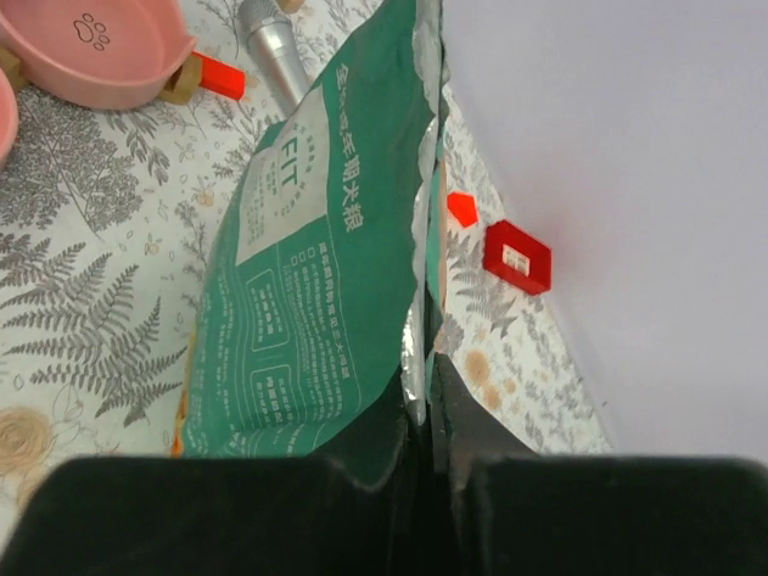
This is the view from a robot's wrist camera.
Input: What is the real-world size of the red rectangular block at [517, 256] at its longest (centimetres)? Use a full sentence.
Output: The longest visible dimension of the red rectangular block at [517, 256] is 11 cm.
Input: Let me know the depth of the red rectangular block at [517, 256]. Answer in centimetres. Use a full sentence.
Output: Looking through the camera, the red rectangular block at [517, 256] is about 70 cm away.
